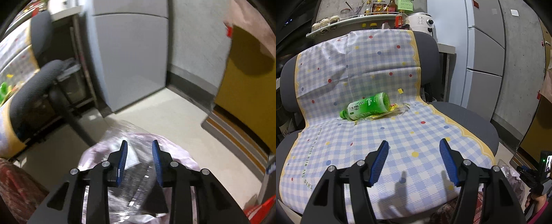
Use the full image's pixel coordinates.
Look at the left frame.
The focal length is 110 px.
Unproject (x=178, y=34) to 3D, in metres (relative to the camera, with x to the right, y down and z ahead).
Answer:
(0.292, -0.620, 0.569)

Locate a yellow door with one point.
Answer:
(246, 95)

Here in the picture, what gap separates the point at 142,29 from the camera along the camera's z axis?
43.8 cm

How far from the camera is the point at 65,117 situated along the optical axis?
0.159m

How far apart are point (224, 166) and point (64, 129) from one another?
108.1cm

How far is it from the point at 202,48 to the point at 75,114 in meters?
1.032

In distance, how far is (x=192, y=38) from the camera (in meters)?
0.509

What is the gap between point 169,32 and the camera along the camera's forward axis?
61.0cm

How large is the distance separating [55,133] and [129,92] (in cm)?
64.6

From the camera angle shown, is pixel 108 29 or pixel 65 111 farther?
pixel 108 29

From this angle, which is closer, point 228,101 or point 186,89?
point 228,101

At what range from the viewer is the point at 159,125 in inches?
25.11

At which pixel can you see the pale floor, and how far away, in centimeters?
(172, 117), 67.5 centimeters

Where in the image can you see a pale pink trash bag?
(177, 155)

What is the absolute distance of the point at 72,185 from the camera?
0.161ft

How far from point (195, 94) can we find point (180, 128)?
14.38 inches

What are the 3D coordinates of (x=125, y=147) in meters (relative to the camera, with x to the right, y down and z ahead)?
(-0.014, 0.032, 0.109)

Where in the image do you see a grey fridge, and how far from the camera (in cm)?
(131, 60), 53.8 cm

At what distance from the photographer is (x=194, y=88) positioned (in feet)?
2.436

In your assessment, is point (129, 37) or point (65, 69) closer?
point (129, 37)

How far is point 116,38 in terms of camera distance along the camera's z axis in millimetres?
401
